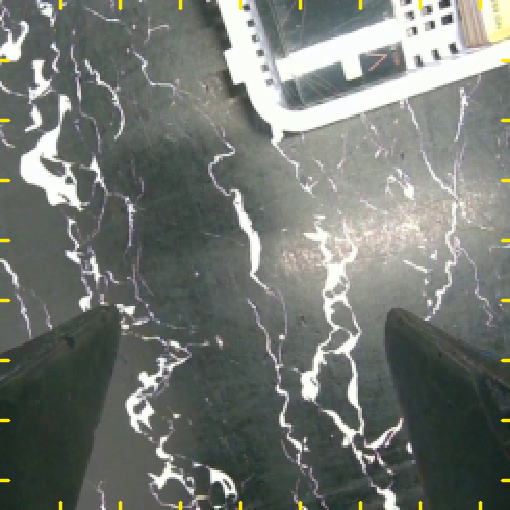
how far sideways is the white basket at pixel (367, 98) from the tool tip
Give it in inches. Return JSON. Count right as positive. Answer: {"right_in": 2.0}
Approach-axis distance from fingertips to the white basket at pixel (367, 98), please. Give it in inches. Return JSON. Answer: {"value_in": 4.1}
